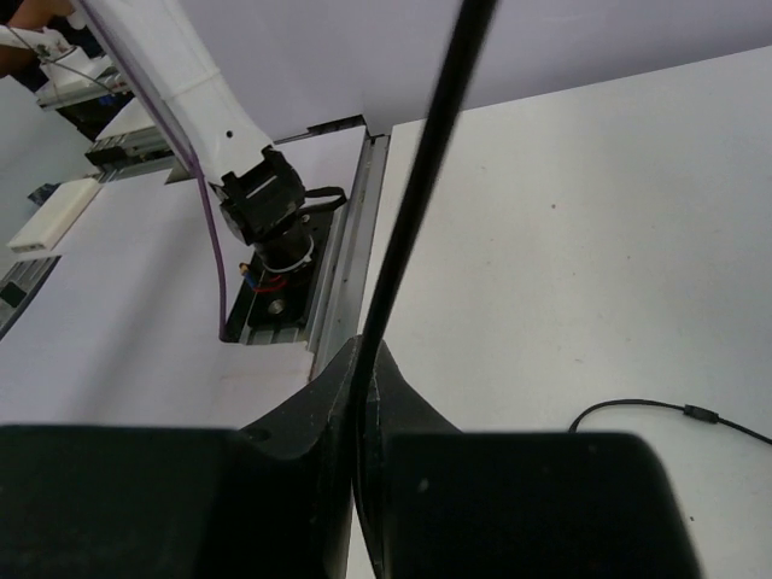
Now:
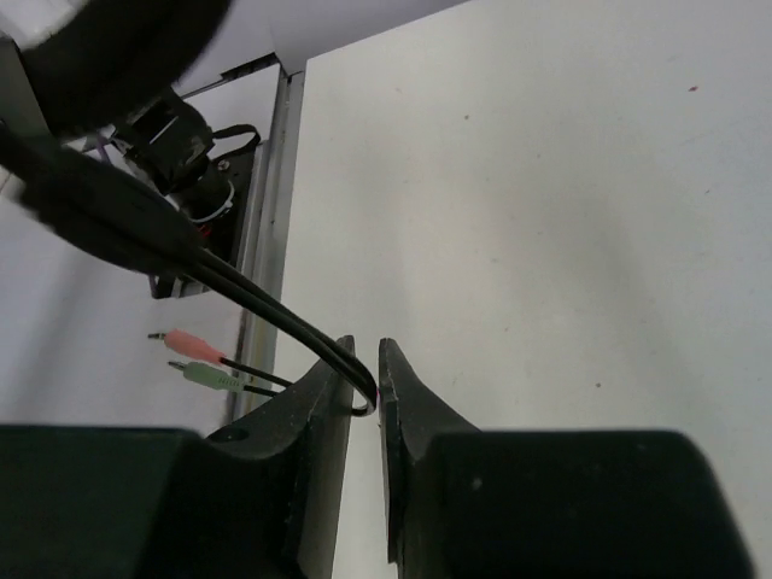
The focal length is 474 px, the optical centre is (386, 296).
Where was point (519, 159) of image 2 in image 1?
[606, 257]
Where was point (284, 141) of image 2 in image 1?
[362, 201]
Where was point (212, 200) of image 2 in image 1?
[291, 252]
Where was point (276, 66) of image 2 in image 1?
[362, 128]
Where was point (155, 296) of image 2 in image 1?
[222, 338]
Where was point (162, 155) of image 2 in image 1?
[255, 210]
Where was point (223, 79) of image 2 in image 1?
[309, 132]
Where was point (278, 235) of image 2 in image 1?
[351, 296]
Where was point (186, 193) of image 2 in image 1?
[268, 243]
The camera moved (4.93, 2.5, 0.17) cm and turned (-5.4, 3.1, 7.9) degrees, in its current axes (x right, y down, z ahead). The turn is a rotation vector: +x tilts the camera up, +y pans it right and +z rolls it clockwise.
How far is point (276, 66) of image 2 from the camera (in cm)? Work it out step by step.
Match in image 1: (362, 128)
Lens distortion: small
With the camera's turn undone = (362, 128) rotated by (5.4, -3.1, -7.9) degrees = (308, 82)
Parallax in x = 308 - 276 = 32 px
Pixels from centre = 308 - 386 = -78 px
Depth = (focal length * move right - pixels from centre * move ahead) / parallax = (474 * 4.93 - (-78) * 0.17) / 32 = (2336.82 - (-13.26)) / 32 = 2350.08 / 32 = 73.4 cm
